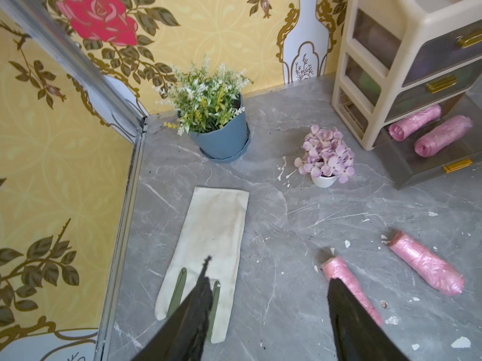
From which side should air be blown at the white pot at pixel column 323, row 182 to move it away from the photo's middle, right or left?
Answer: left
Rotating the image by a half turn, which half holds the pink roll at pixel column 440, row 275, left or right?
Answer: left
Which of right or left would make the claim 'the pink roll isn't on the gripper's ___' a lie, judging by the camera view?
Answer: right
